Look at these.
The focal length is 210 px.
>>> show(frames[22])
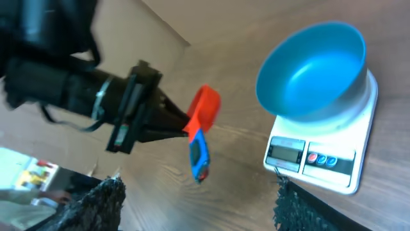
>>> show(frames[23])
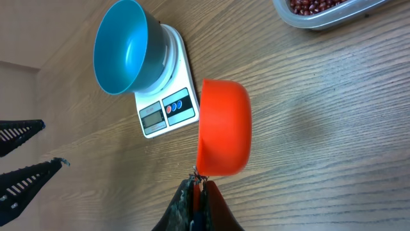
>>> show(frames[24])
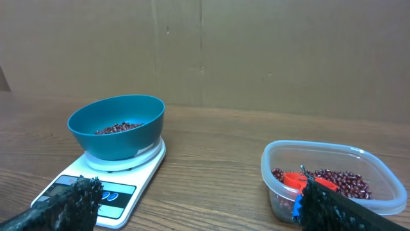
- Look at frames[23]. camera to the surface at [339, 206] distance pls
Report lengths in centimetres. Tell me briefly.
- Roughly 25.3 cm from the viewpoint.
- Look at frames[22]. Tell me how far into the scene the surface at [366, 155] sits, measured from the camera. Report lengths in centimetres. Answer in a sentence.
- I'd say 29.3 cm.
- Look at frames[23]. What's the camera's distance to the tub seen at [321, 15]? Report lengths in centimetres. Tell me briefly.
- 20.8 cm.
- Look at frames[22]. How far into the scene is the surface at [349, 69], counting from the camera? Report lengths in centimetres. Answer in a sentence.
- The depth is 32.1 cm.
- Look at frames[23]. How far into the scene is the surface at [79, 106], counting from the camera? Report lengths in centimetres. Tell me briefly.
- Estimated at 66.0 cm.
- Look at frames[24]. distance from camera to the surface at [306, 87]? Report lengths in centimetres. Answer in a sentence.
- The camera is 55.4 cm from the surface at [306, 87].
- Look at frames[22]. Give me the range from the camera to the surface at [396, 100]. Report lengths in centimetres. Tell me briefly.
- 29.7 cm from the camera.
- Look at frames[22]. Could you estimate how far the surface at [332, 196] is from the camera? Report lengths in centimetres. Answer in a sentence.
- It's 30.0 cm away.
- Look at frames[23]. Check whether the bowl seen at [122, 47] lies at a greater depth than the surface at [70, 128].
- no
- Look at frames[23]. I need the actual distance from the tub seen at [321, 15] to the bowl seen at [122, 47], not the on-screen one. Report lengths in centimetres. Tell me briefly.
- Best guess: 37.4 cm.
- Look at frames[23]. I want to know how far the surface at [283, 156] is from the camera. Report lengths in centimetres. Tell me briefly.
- 29.3 cm.
